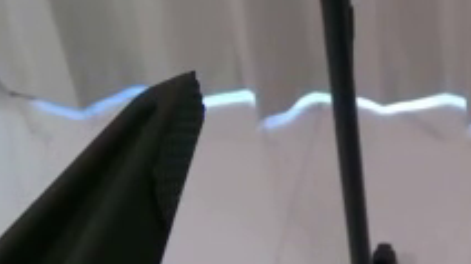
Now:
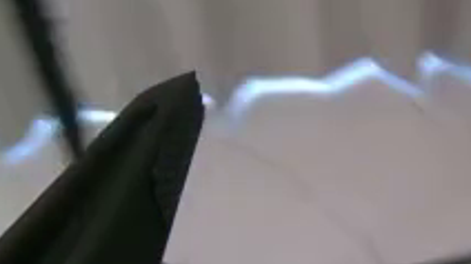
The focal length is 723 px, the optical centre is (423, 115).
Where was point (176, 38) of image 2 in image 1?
[445, 33]
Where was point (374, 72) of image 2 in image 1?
out of view
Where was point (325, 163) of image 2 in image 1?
out of view
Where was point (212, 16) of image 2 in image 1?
out of view
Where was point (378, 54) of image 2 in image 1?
out of view
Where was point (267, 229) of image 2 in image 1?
out of view
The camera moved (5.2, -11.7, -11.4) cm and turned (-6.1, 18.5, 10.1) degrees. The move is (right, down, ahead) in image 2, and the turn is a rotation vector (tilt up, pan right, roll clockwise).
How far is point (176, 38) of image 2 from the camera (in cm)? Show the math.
Same point in image 1: (445, 33)
Lens distortion: small
Without the rotation = (445, 33) rotated by (6.1, -18.5, -10.1) degrees = (181, -34)
Parallax in y = -34 - 38 = -72 px
Pixels from centre = -34 - 115 = -149 px
Depth = (focal length * move down - pixels from centre * move ahead) / parallax = (723 * (-11.7) - (-149) * (-11.4)) / (-72) = (-8459.1 - 1698.6) / (-72) = -10157.7 / (-72) = 141.1 cm
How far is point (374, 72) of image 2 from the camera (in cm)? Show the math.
Same point in image 1: out of view, so can't triangulate
Estimated depth ~ 164.3 cm
